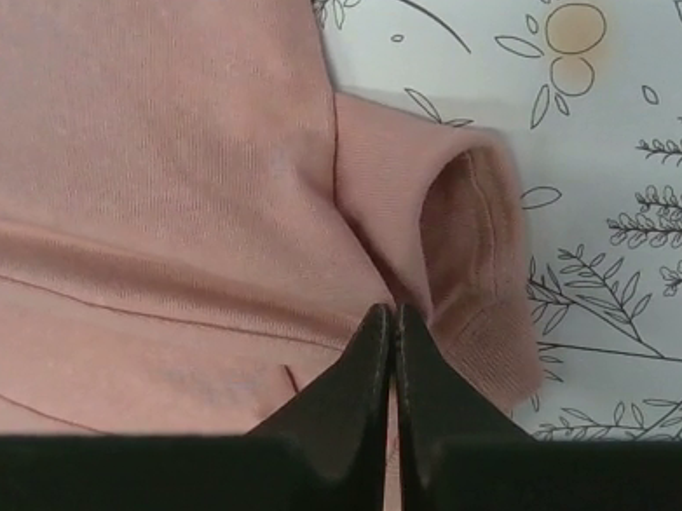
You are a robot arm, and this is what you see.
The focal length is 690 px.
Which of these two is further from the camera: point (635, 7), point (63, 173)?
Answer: I think point (63, 173).
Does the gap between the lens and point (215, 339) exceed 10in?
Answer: No
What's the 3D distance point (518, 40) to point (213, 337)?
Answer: Close to 4.6in.
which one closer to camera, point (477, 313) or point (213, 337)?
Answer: Point (477, 313) is the nearer one.
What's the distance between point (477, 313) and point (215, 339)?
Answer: Around 3.0in.
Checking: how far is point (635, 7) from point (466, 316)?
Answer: It comes to 3.1in.
